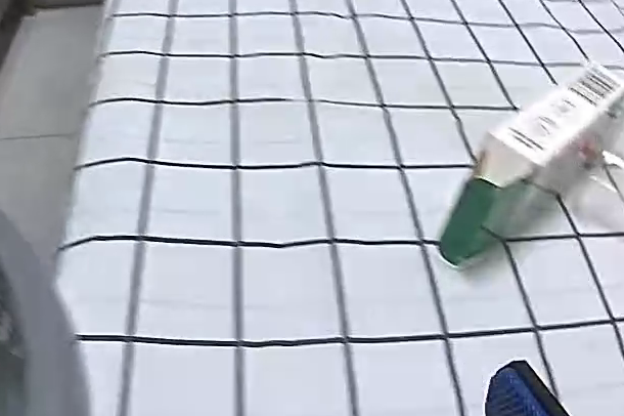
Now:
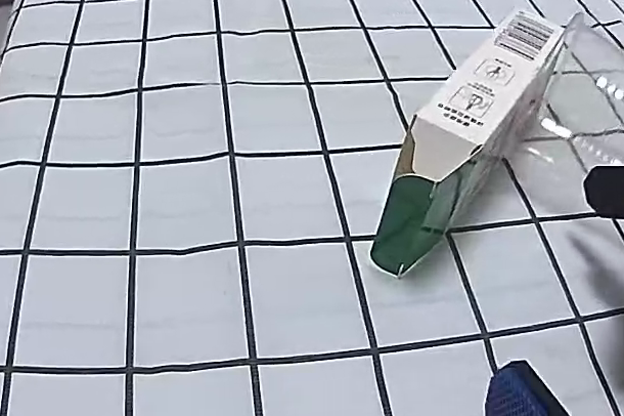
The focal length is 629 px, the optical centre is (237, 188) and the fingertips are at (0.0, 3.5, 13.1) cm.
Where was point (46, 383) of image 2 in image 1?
[164, 352]
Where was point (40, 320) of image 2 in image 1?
[156, 297]
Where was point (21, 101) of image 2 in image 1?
[124, 104]
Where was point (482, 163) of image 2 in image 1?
[535, 185]
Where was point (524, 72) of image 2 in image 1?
[585, 111]
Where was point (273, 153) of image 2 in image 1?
[356, 165]
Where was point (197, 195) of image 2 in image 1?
[291, 198]
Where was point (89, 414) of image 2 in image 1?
[203, 380]
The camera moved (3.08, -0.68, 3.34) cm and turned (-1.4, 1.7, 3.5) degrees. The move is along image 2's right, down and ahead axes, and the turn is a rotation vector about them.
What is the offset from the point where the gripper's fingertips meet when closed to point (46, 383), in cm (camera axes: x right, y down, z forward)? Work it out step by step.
In image 1: (164, 352)
Lens distortion: too large to triangulate
Depth by eye ≈ 18.5 cm
Right of the camera ≈ -6.0 cm
Down from the camera ≈ 6.2 cm
Offset = (right, down, depth) - fingertips = (-6.0, 6.2, 18.5) - (0.0, 3.5, 13.1) = (-6.0, 2.7, 5.4) cm
If I closed now, would that point be between the fingertips? no
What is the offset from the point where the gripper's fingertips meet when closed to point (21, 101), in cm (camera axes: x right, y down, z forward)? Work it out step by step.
In image 1: (124, 104)
Lens distortion: too large to triangulate
Depth by eye ≈ 28.3 cm
Right of the camera ≈ -10.2 cm
Down from the camera ≈ -4.1 cm
Offset = (right, down, depth) - fingertips = (-10.2, -4.1, 28.3) - (0.0, 3.5, 13.1) = (-10.2, -7.6, 15.2) cm
If I closed now, would that point be between the fingertips? no
